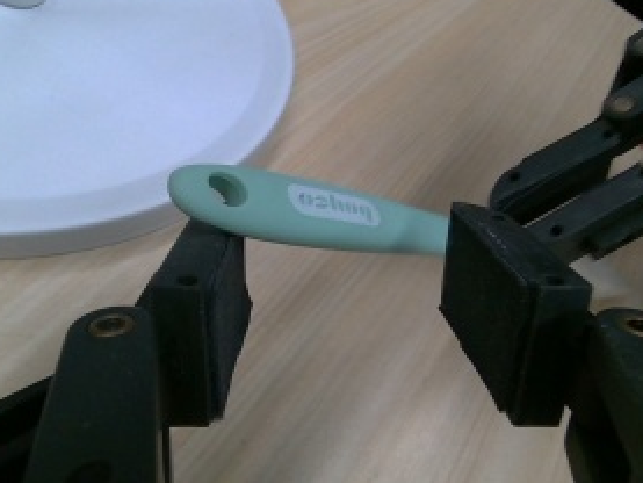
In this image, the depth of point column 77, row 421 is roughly 2.2 in.
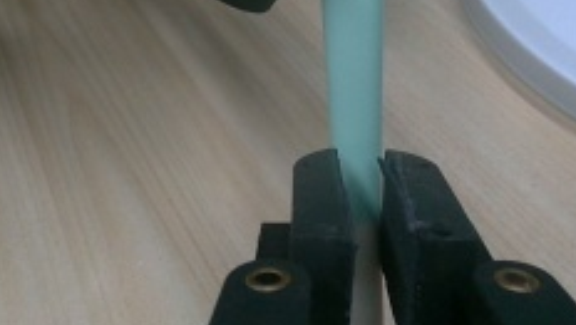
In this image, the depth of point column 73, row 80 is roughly 8.0 in.
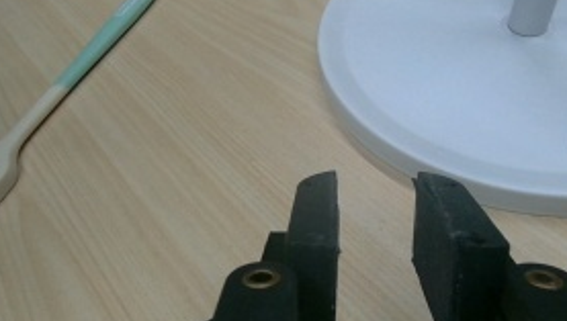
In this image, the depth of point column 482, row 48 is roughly 8.1 in.
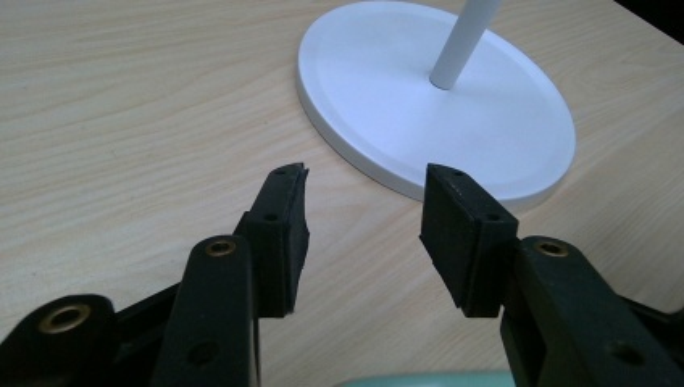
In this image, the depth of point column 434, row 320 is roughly 6.5 in.
